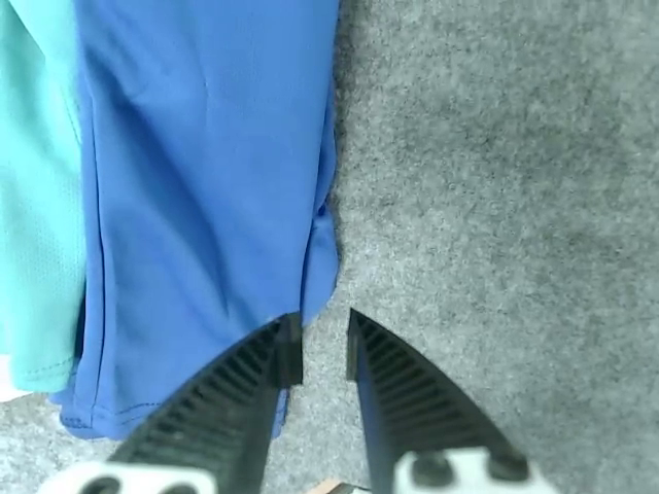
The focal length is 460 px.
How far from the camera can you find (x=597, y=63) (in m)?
0.20

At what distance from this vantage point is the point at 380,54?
19.9 cm

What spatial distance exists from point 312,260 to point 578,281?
129 millimetres

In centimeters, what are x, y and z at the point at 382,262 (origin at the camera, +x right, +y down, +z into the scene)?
(2.6, 0.7, 22.1)

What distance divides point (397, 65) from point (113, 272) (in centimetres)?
14.1

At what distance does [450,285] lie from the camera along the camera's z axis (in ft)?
0.74

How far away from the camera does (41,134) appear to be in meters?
0.14

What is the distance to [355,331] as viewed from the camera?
122 millimetres

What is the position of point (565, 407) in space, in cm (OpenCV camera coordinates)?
(12.2, 8.2, 24.0)

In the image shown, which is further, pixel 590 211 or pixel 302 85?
pixel 590 211

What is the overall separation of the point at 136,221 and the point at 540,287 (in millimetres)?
182

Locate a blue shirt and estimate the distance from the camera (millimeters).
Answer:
[207, 185], 166 millimeters

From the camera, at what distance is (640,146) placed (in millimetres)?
209

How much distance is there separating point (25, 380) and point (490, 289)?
204 millimetres

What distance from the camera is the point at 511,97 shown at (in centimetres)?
20.3

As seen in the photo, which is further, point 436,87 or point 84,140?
point 436,87

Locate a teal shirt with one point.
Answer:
[37, 185]

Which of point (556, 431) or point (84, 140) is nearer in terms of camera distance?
point (84, 140)

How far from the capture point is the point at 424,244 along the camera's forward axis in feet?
0.72
